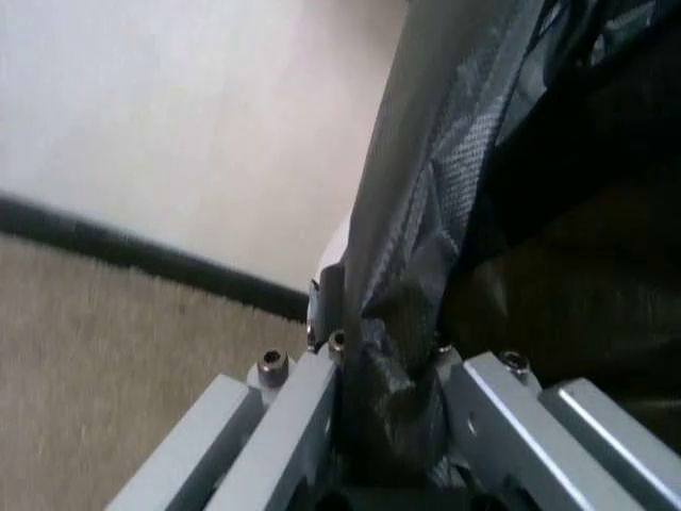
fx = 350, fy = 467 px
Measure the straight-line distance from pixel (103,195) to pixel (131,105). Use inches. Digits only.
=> 4.5
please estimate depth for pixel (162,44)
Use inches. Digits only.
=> 12.4
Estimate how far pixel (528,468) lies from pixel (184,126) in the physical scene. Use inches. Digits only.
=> 15.2
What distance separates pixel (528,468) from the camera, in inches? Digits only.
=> 2.6
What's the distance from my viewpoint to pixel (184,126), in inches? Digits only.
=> 14.4
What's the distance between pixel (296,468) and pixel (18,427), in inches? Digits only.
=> 17.7
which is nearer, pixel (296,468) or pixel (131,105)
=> pixel (296,468)
